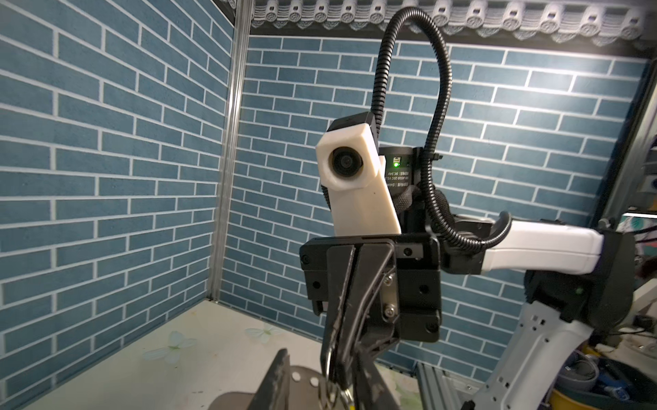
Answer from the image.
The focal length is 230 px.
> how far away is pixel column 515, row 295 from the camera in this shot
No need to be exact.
61 cm
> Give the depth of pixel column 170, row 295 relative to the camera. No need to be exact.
69 cm
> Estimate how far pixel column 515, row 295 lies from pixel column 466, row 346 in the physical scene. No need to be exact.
19 cm
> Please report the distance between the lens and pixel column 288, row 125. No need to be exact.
72 cm
